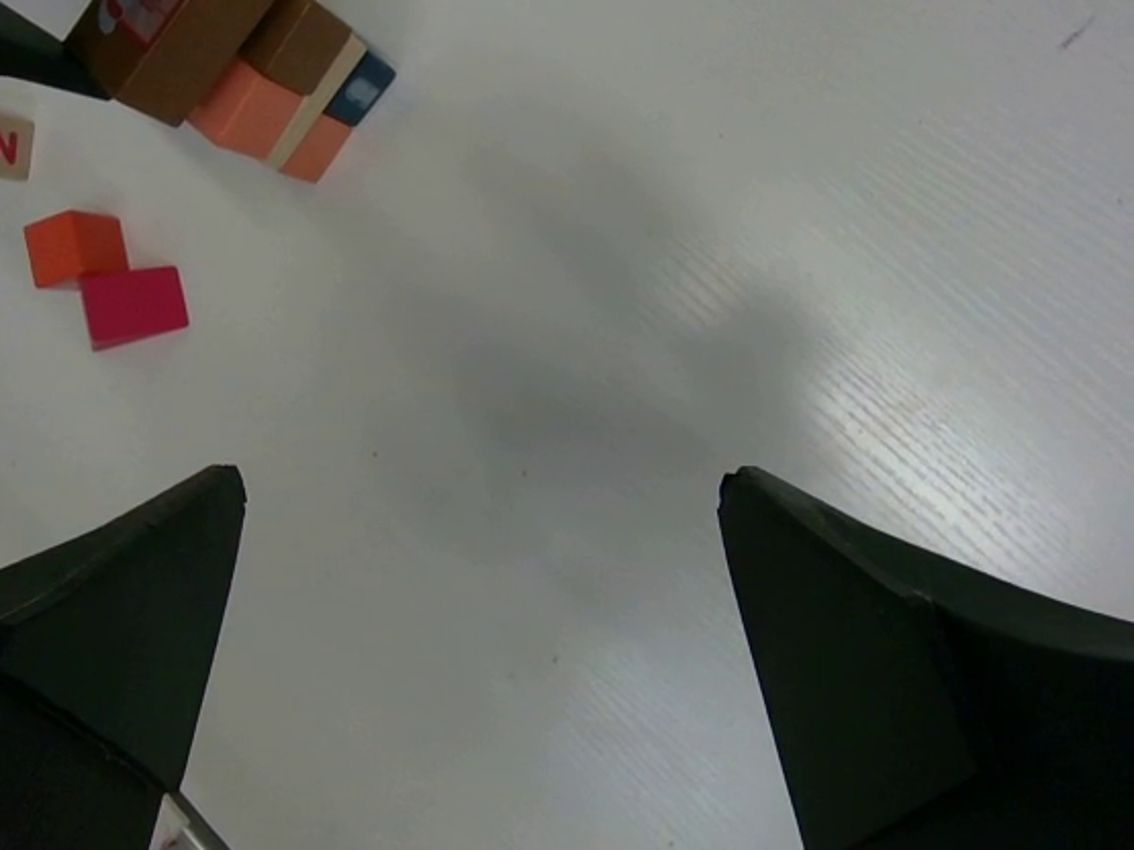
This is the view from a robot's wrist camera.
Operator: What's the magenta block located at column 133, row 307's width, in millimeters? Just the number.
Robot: 30
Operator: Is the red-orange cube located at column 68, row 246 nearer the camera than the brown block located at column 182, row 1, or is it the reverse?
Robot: brown block
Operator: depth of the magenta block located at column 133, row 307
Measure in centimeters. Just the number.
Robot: 36
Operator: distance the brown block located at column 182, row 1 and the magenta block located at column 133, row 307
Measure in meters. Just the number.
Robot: 0.17
